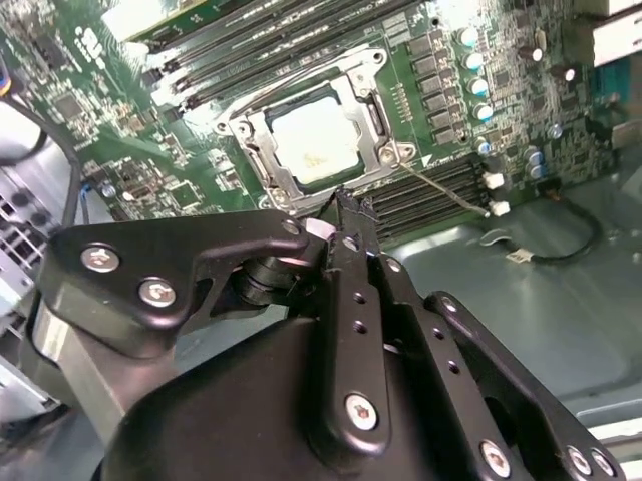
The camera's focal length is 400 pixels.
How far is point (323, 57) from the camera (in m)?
0.206
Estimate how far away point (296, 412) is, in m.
0.065
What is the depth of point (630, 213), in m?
0.193
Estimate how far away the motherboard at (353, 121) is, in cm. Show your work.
Real size: about 30.8 cm
Edge pixels: (50, 121), (588, 121)
Size in the image = 588 - 50 = 538 px
Distance = focal length * real size / size in the image = 400 * 30.8 / 538 = 22.9 cm
